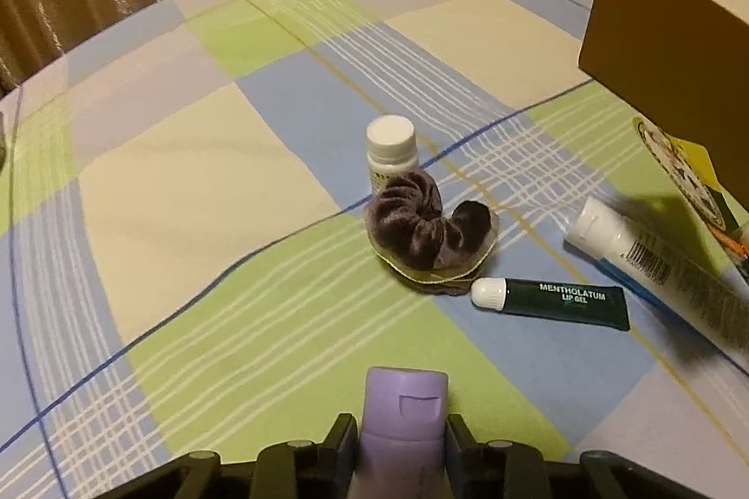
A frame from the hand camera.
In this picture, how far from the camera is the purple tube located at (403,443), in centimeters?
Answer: It's about 13.3 centimeters away.
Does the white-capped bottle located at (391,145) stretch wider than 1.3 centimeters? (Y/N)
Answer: Y.
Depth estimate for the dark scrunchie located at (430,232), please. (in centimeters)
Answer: The dark scrunchie located at (430,232) sits about 19.7 centimeters away.
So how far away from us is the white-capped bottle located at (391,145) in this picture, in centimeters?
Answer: The camera is 21.2 centimeters from the white-capped bottle located at (391,145).
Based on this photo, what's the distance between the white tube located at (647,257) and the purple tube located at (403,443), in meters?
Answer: My estimate is 0.159 meters.
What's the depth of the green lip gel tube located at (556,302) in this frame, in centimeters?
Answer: 20.8 centimeters from the camera.
